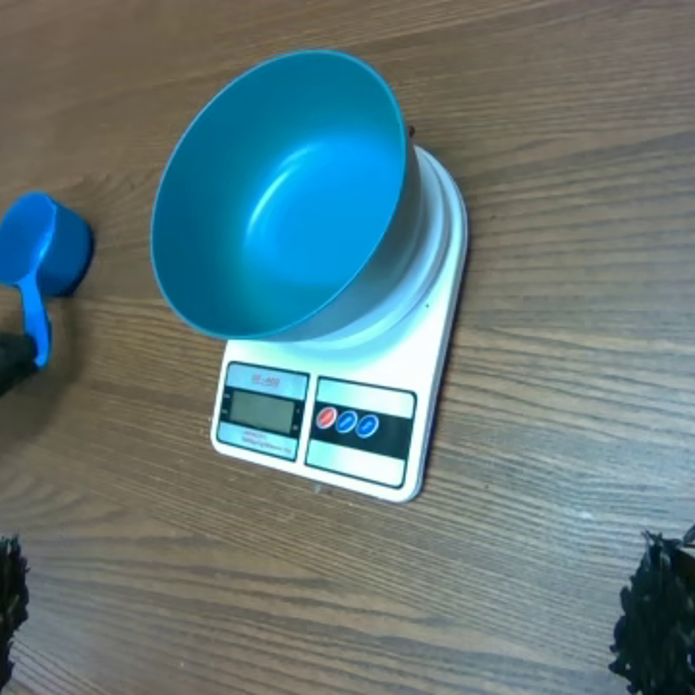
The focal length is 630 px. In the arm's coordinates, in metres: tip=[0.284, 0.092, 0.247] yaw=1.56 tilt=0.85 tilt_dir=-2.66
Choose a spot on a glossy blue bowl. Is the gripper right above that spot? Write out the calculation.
Glossy blue bowl: at (284, 230)
Going straight down, the gripper lands at: (576, 547)
Offset right in the picture ~ -0.154 m
Offset up in the picture ~ 0.192 m
Picture right, in the arm's axes = (cos(yaw), sin(yaw)) = (cos(1.56), sin(1.56)) = (0.011, 1.000)
Picture up, in the arm's axes = (-sin(yaw), cos(yaw)) = (-1.000, 0.011)
Move = offset right * picture right + offset up * picture up = -0.154 * (0.011, 1.000) + 0.192 * (-1.000, 0.011) = (-0.194, -0.152) m
Goal = tip + move = (0.284, 0.092) + (-0.194, -0.152) = (0.090, -0.060) m
Distance to move = sqrt((-0.194)**2 + (-0.152)**2) = 0.246 m
Lined up (within 0.02 m)? 0.246 >= 0.02, so no
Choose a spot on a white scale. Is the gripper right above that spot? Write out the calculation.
White scale: at (327, 398)
Going straight down, the gripper lands at: (576, 547)
Offset right in the picture ~ -0.133 m
Offset up in the picture ~ 0.085 m
Picture right, in the arm's axes = (cos(yaw), sin(yaw)) = (cos(1.56), sin(1.56)) = (0.011, 1.000)
Picture up, in the arm's axes = (-sin(yaw), cos(yaw)) = (-1.000, 0.011)
Move = offset right * picture right + offset up * picture up = -0.133 * (0.011, 1.000) + 0.085 * (-1.000, 0.011) = (-0.086, -0.132) m
Goal = tip + move = (0.284, 0.092) + (-0.086, -0.132) = (0.198, -0.040) m
Distance to move = sqrt((-0.086)**2 + (-0.132)**2) = 0.158 m
Lined up (within 0.02 m)? 0.158 >= 0.02, so no
